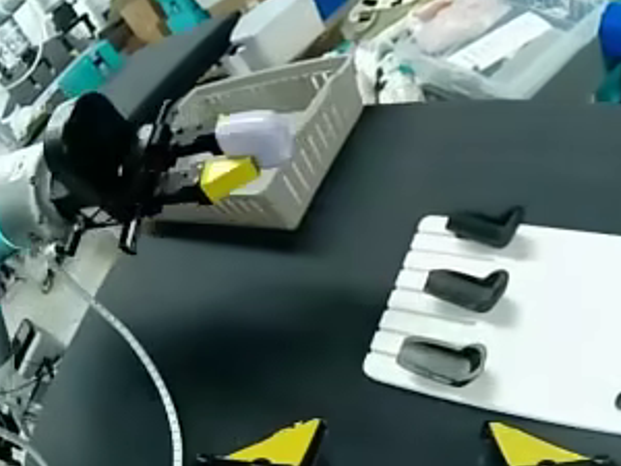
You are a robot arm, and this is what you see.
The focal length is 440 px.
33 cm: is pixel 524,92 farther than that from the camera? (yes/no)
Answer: Yes
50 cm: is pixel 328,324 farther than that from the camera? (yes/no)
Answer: No
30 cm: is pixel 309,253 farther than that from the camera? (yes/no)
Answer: Yes
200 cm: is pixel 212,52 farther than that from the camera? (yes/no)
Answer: No
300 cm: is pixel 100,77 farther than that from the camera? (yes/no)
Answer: No
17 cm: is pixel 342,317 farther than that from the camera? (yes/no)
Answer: Yes
